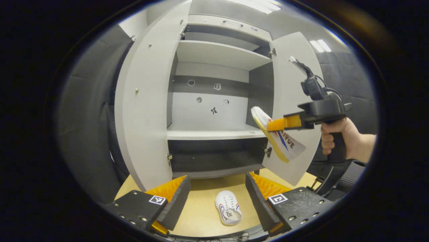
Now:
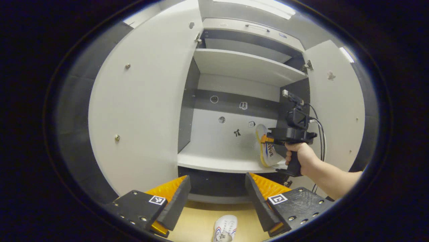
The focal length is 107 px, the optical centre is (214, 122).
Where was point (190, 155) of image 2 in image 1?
[176, 130]
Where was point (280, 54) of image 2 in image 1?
[249, 44]
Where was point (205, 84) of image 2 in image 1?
[182, 70]
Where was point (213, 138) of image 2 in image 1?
[193, 117]
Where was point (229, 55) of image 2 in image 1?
[206, 45]
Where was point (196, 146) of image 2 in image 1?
[180, 123]
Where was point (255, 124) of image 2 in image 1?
[229, 102]
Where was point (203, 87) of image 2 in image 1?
[181, 73]
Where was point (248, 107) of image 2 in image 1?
[221, 87]
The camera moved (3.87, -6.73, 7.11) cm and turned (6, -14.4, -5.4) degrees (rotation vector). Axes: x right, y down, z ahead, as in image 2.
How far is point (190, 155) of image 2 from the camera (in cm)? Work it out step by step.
In image 1: (176, 130)
Lens distortion: too large to triangulate
Depth by eye ~ 38.9 cm
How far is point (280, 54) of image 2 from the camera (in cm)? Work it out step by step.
In image 1: (249, 44)
Lens distortion: too large to triangulate
Depth by eye ~ 38.9 cm
